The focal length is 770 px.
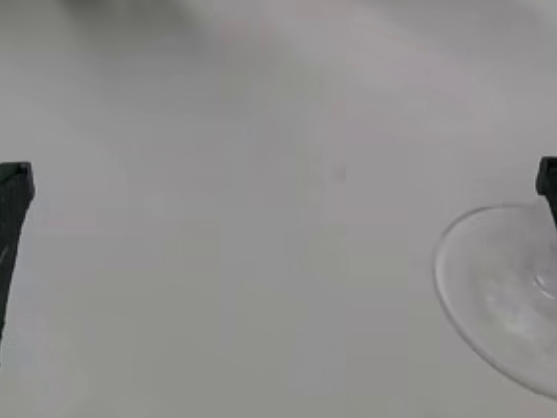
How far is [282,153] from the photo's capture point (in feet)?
0.826

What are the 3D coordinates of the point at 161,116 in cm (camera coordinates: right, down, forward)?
(-4.0, -3.1, 25.8)

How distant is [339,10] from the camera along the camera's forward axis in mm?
320

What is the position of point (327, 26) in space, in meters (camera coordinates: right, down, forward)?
(0.020, -0.074, 0.310)

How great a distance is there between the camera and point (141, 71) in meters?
0.273

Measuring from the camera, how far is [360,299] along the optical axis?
216 mm

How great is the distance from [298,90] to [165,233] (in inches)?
3.28

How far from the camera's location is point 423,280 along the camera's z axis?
0.223 metres

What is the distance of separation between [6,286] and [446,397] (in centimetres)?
13.4

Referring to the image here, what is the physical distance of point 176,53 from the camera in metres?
0.283

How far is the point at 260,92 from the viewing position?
273mm

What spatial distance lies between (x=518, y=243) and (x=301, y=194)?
0.214 ft

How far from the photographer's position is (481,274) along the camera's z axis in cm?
22.7

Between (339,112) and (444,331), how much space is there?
0.297ft

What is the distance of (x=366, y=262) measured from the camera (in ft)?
0.739

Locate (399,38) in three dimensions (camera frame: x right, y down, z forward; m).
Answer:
(0.049, -0.069, 0.310)
